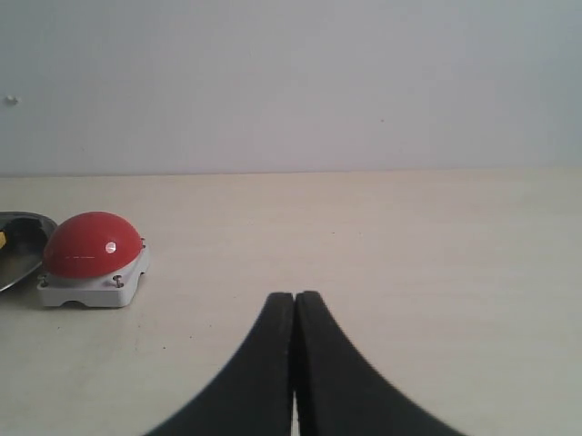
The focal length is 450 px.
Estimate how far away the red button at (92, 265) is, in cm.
43.1
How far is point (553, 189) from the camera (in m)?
0.645
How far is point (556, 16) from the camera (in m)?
0.612
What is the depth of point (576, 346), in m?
0.379
